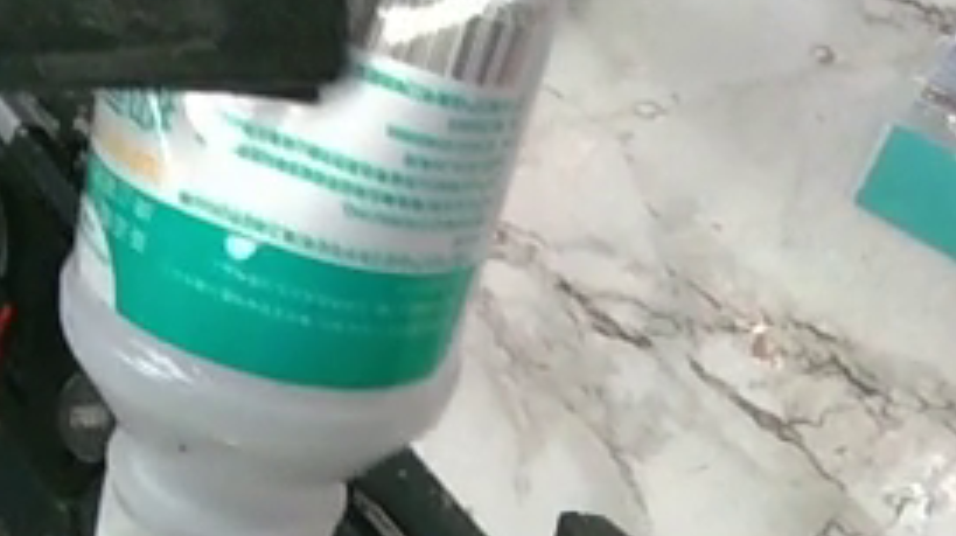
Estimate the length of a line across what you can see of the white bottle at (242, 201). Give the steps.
Physical span ≈ 4.0 cm
Endpoints: (93, 154), (473, 274)
Apparent span = √((473 − 93)² + (274 − 154)²) = 398 px
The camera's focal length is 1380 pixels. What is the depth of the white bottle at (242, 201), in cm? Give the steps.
Depth = focal length × physical span / apparent span = 1380 × 4.0 / 398 = 13.9 cm
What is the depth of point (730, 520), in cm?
33.1
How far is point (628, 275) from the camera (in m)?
0.344
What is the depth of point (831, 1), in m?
0.309
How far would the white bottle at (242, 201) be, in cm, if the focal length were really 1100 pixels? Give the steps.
Depth = focal length × physical span / apparent span = 1100 × 4.0 / 398 = 11.1 cm
